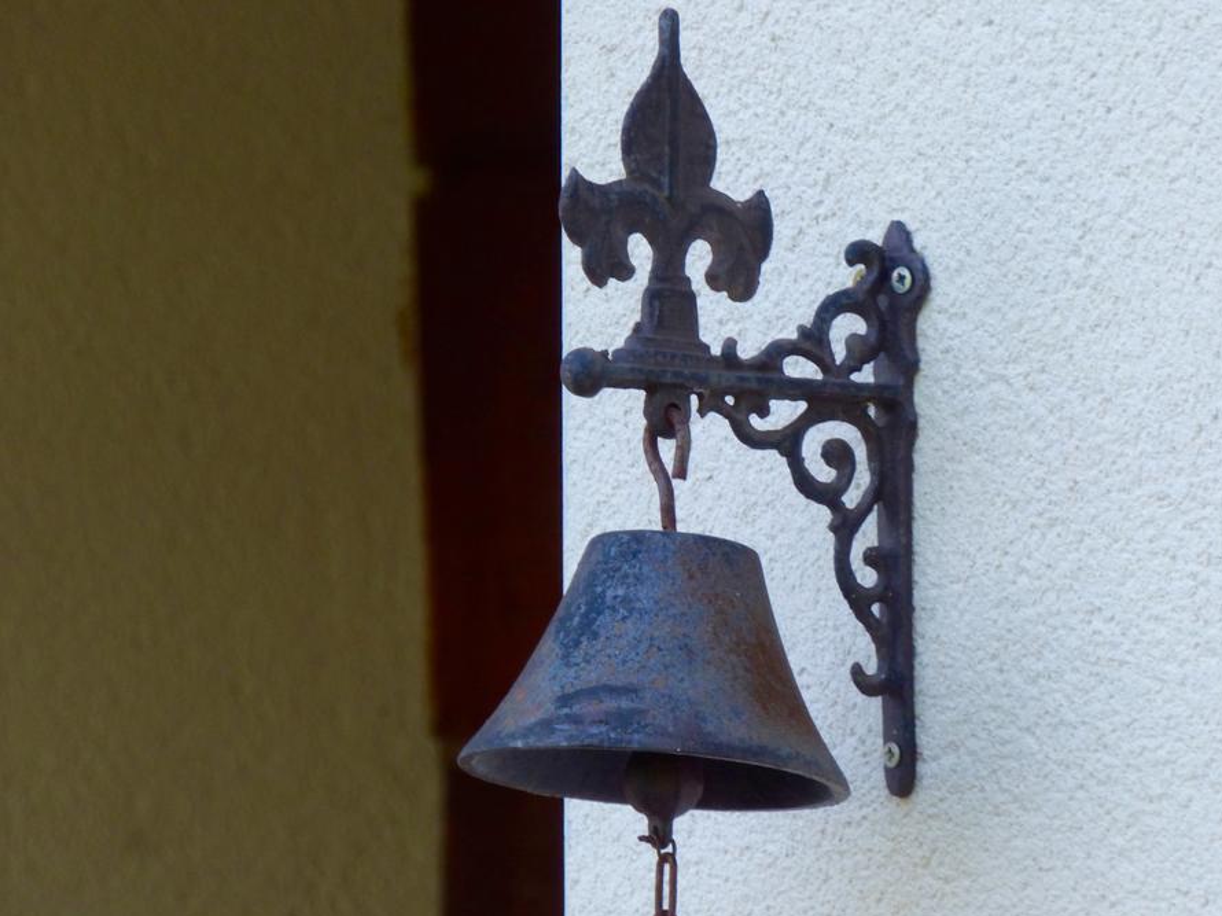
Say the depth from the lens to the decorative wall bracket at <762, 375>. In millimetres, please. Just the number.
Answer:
1190
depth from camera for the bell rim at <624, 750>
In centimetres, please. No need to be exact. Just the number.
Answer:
119
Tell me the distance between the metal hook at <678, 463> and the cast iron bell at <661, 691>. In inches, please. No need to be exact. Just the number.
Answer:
3
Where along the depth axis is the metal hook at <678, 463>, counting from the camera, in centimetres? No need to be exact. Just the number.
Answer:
116
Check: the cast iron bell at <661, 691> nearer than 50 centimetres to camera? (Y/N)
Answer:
N
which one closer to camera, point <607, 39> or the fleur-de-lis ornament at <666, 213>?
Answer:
fleur-de-lis ornament at <666, 213>
